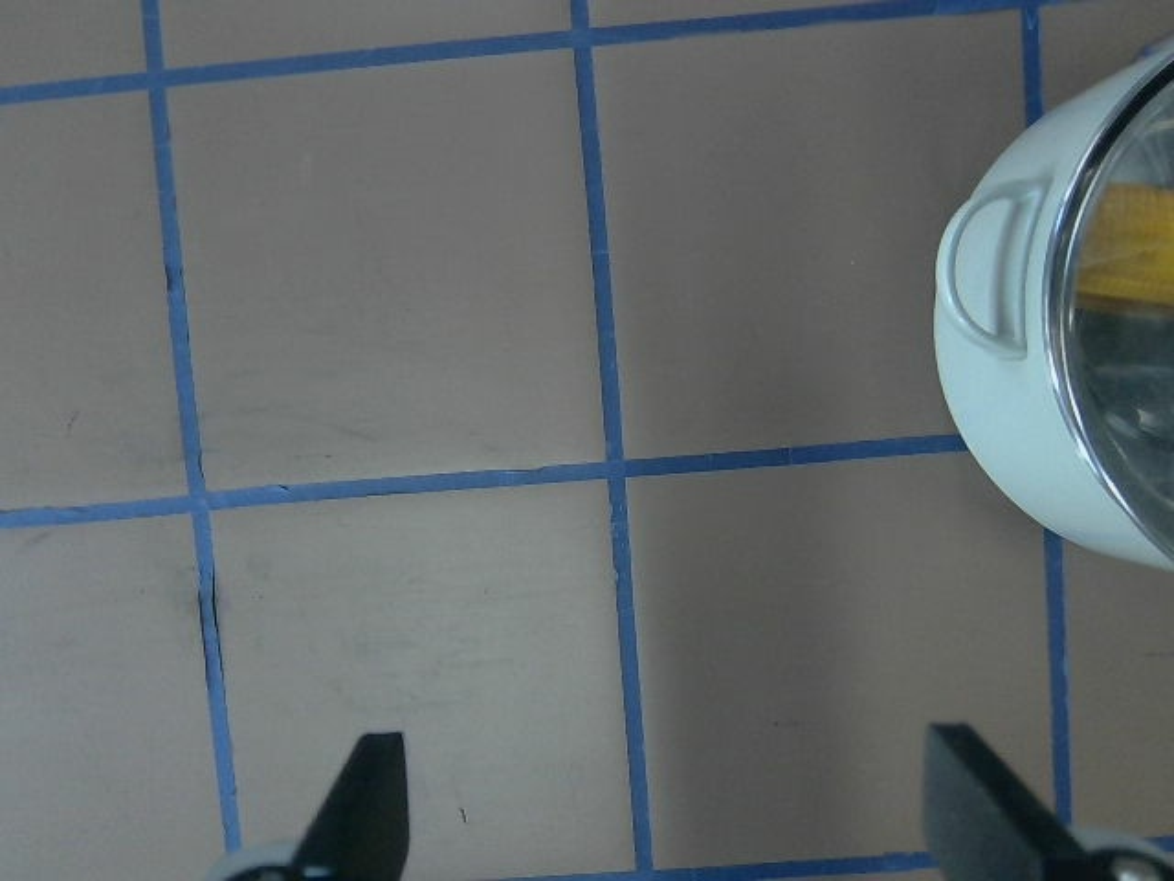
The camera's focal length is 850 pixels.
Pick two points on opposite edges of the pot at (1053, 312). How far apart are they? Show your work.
Actual size ≈ 19.2 cm
Opposite edges: (1053, 111), (1053, 529)
Apparent size = 529 - 111 = 418 px
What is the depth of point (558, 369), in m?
0.47
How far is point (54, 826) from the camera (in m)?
0.50
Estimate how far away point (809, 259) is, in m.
0.47
